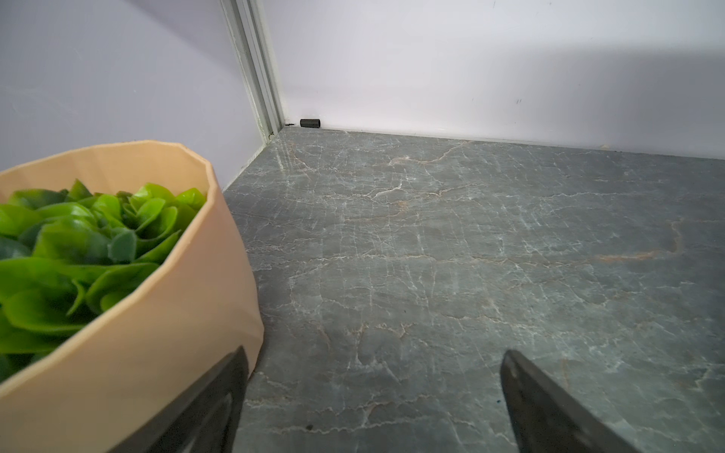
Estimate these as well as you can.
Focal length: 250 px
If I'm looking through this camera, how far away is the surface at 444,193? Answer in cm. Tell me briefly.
The range from the camera to the surface at 444,193 is 30.0 cm.

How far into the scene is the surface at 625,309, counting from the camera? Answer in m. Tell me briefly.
Along the camera's viewing axis, the surface at 625,309 is 0.198 m out.

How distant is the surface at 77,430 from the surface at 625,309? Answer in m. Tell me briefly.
A string stretched from the surface at 625,309 to the surface at 77,430 would measure 0.316 m.

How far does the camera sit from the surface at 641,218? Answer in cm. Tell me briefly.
The camera is separated from the surface at 641,218 by 26.3 cm.

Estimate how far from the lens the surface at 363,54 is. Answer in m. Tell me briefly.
The surface at 363,54 sits 0.379 m from the camera.

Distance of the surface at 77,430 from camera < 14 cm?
yep

